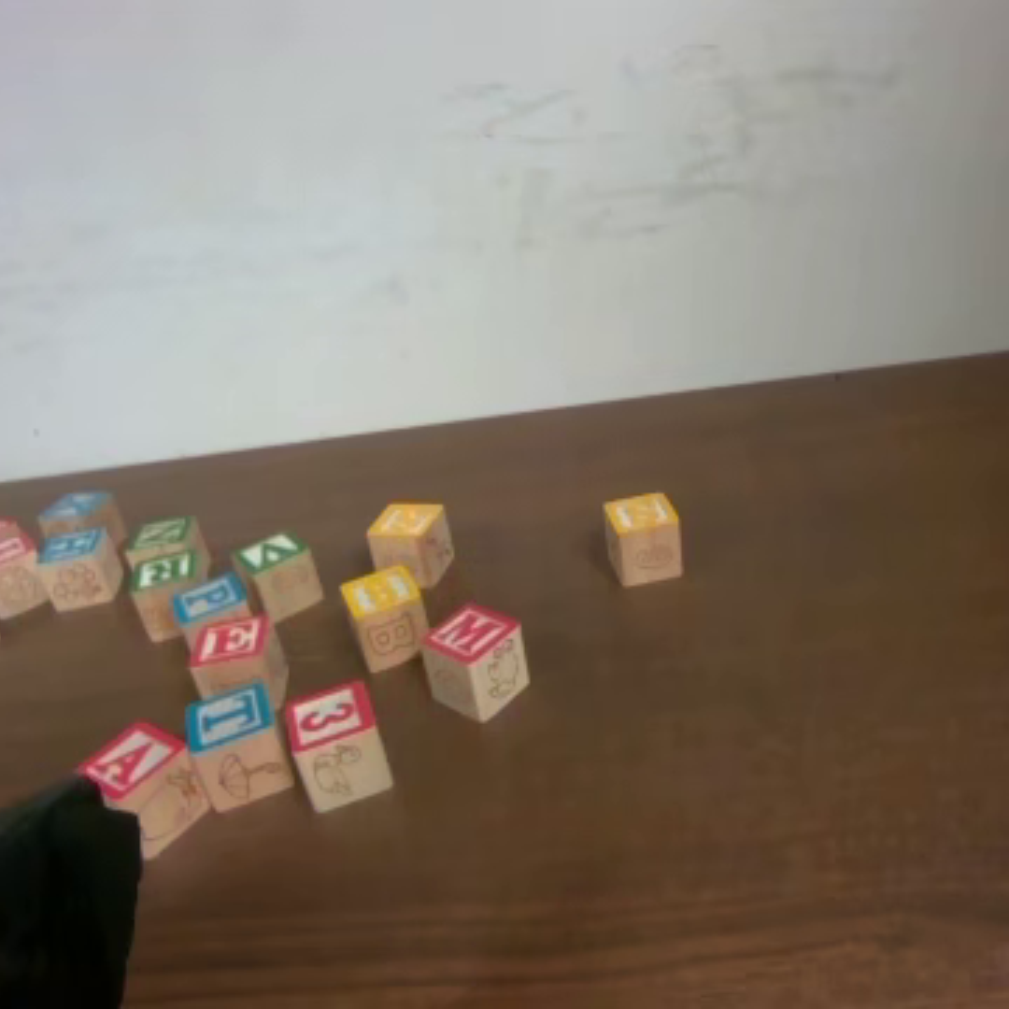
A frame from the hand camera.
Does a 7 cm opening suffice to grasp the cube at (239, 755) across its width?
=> yep
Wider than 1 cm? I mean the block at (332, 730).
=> yep
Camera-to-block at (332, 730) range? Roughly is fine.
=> 33 cm
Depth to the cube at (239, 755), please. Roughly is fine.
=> 33 cm
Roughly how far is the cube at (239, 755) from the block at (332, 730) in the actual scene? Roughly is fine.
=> 4 cm
